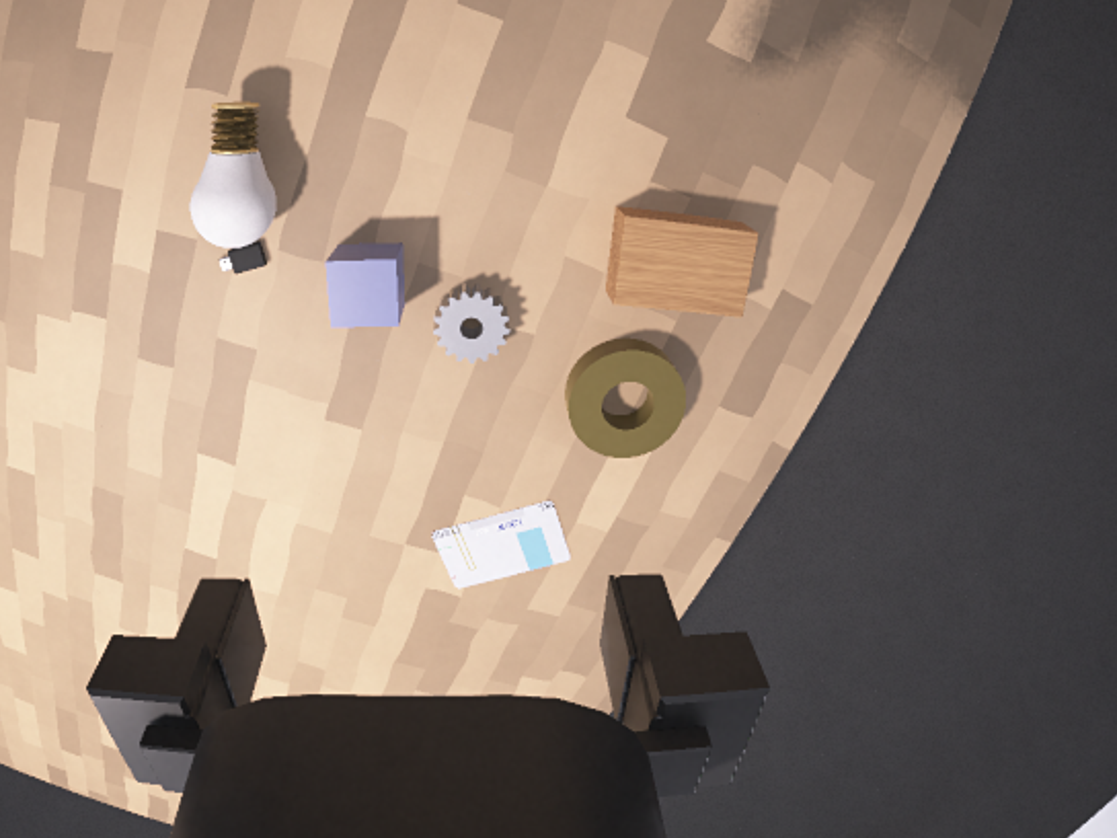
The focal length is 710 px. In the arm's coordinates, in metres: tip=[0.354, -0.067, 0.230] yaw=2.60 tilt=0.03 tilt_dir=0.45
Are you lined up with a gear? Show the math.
Gear: at (465, 335)
Going straight down, the gripper lands at: (455, 278)
Gap right in the image ≈ 0.005 m
Gap up in the image ≈ -0.030 m
Image right, in the arm's axes = (cos(yaw), sin(yaw)) = (cos(2.60), sin(2.60)) = (-0.857, 0.516)
Image up, in the arm's axes = (-sin(yaw), cos(yaw)) = (-0.516, -0.857)
Move = gap right × image right + gap up × image up = 0.005 × (-0.857, 0.516) + (-0.030) × (-0.516, -0.857) = (0.011, 0.028) m
Goal = tip + move = (0.354, -0.067) + (0.011, 0.028) = (0.365, -0.039) m
Distance to move = √(0.011² + 0.028²) = 0.030 m
Lined up (within 0.02 m)? 0.030 ≥ 0.02, so no
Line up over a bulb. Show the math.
Bulb: at (233, 181)
Going straight down, the gripper lands at: (455, 278)
Gap right in the image ≈ -0.109 m
Gap up in the image ≈ 0.069 m
Image right, in the arm's axes = (cos(yaw), sin(yaw)) = (cos(2.60), sin(2.60)) = (-0.857, 0.516)
Image up, in the arm's axes = (-sin(yaw), cos(yaw)) = (-0.516, -0.857)
Move = gap right × image right + gap up × image up = -0.109 × (-0.857, 0.516) + 0.069 × (-0.516, -0.857) = (0.058, -0.115) m
Goal = tip + move = (0.354, -0.067) + (0.058, -0.115) = (0.412, -0.182) m
Distance to move = √(0.058² + (-0.115)²) = 0.129 m
Lined up before moving (within 0.02 m)? 0.129 ≥ 0.02, so no
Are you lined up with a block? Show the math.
Block: at (366, 284)
Going straight down, the gripper lands at: (455, 278)
Gap right in the image ≈ -0.045 m
Gap up in the image ≈ 0.008 m
Image right, in the arm's axes = (cos(yaw), sin(yaw)) = (cos(2.60), sin(2.60)) = (-0.857, 0.516)
Image up, in the arm's axes = (-sin(yaw), cos(yaw)) = (-0.516, -0.857)
Move = gap right × image right + gap up × image up = -0.045 × (-0.857, 0.516) + 0.008 × (-0.516, -0.857) = (0.034, -0.030) m
Goal = tip + move = (0.354, -0.067) + (0.034, -0.030) = (0.388, -0.097) m
Distance to move = √(0.034² + (-0.030)²) = 0.045 m
Lined up (within 0.02 m)? 0.045 ≥ 0.02, so no
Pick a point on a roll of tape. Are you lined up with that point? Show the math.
Roll of tape: at (631, 426)
Going straight down, the gripper lands at: (455, 278)
Gap right in the image ≈ 0.105 m
Gap up in the image ≈ -0.087 m
Image right, in the arm's axes = (cos(yaw), sin(yaw)) = (cos(2.60), sin(2.60)) = (-0.857, 0.516)
Image up, in the arm's axes = (-sin(yaw), cos(yaw)) = (-0.516, -0.857)
Move = gap right × image right + gap up × image up = 0.105 × (-0.857, 0.516) + (-0.087) × (-0.516, -0.857) = (-0.045, 0.129) m
Goal = tip + move = (0.354, -0.067) + (-0.045, 0.129) = (0.309, 0.062) m
Distance to move = √((-0.045)² + 0.129²) = 0.137 m
Lined up (within 0.02 m)? 0.137 ≥ 0.02, so no
